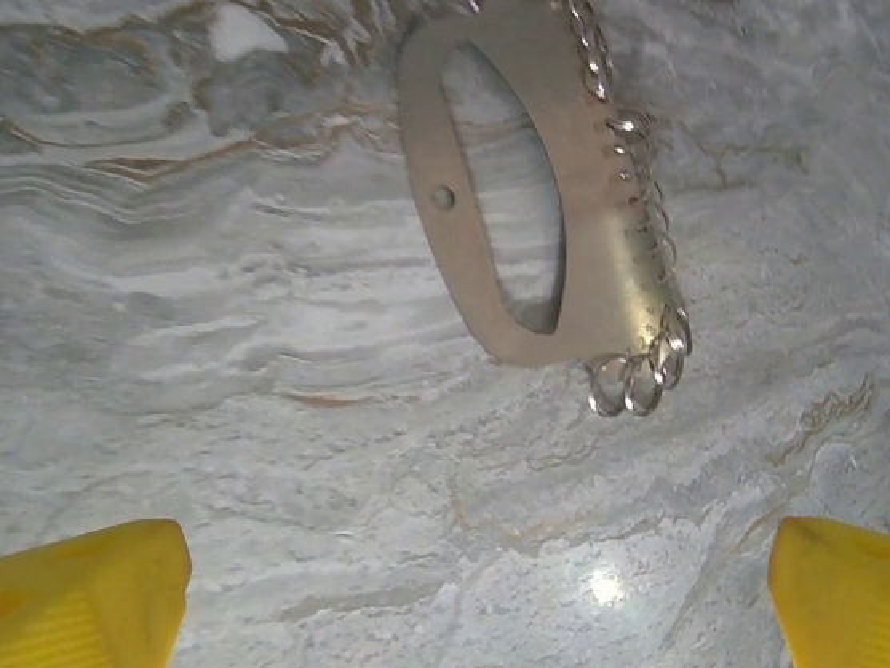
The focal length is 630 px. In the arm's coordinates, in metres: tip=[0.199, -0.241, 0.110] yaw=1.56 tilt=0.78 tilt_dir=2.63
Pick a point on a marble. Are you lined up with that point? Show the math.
Marble: at (206, 328)
Where the gripper would land if it went straight down: (333, 511)
Gap right in the picture ≈ -0.038 m
Gap up in the picture ≈ 0.049 m
Picture right, in the arm's axes = (cos(yaw), sin(yaw)) = (cos(1.56), sin(1.56)) = (0.011, 1.000)
Picture up, in the arm's axes = (-sin(yaw), cos(yaw)) = (-1.000, 0.011)
Move = gap right * picture right + gap up * picture up = -0.038 * (0.011, 1.000) + 0.049 * (-1.000, 0.011) = (-0.049, -0.037) m
Goal = tip + move = (0.199, -0.241) + (-0.049, -0.037) = (0.150, -0.278) m
Length of the move = sqrt((-0.049)^2 + (-0.037)^2) = 0.061 m
Lined up (within 0.02 m)? 0.061 >= 0.02, so no
